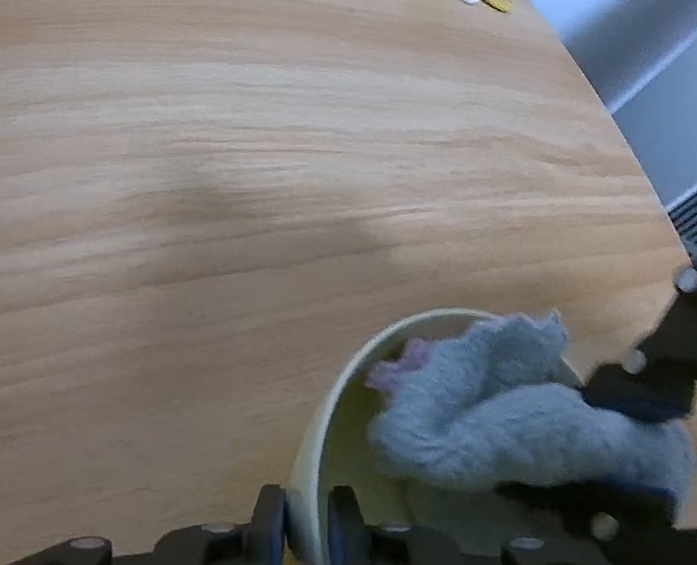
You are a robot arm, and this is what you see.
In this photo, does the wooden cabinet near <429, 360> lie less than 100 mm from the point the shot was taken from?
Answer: I don't see a wooden cabinet.
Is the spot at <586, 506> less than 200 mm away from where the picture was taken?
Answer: Yes.
